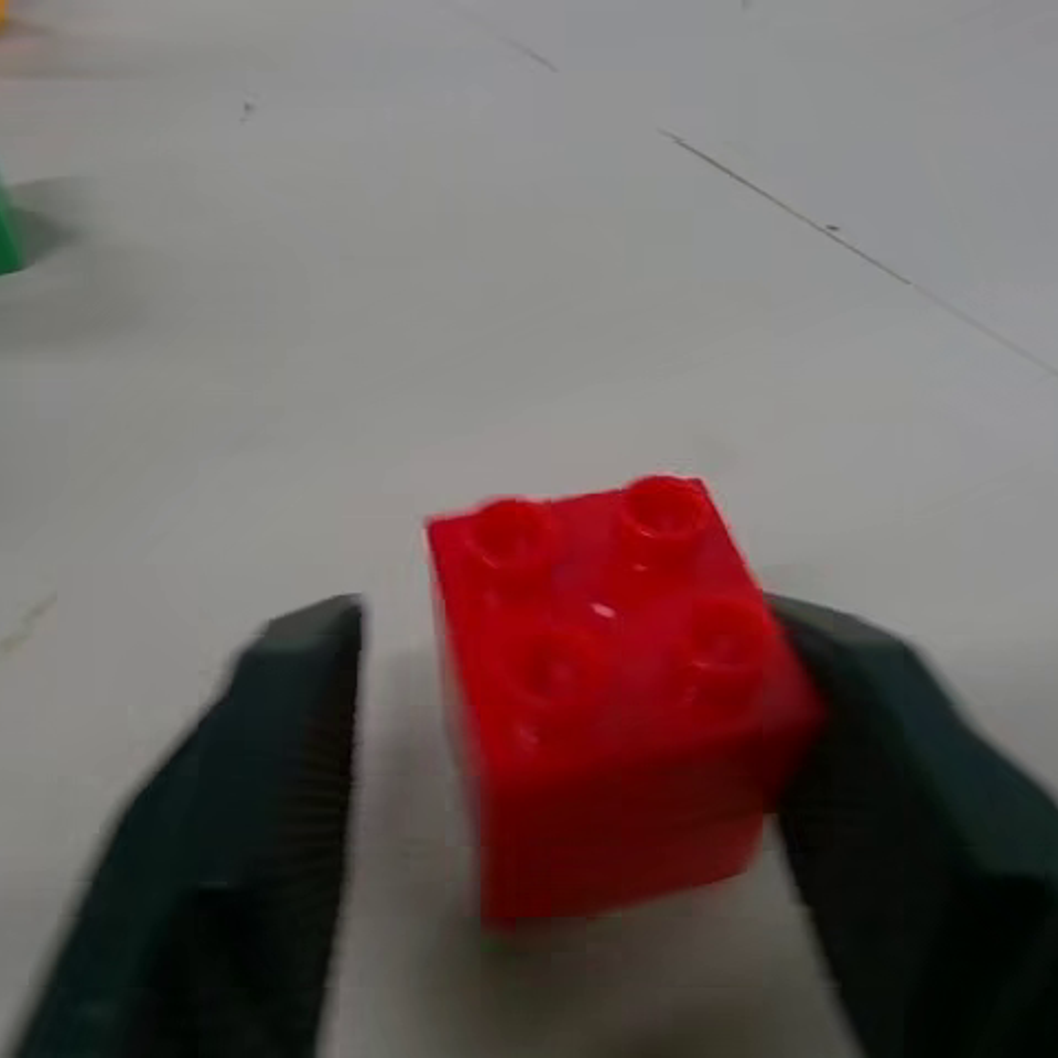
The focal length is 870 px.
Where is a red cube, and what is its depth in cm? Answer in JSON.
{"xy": [620, 686], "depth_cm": 7.8}
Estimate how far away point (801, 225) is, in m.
0.20
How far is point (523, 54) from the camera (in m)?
0.26
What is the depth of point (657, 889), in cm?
9.4
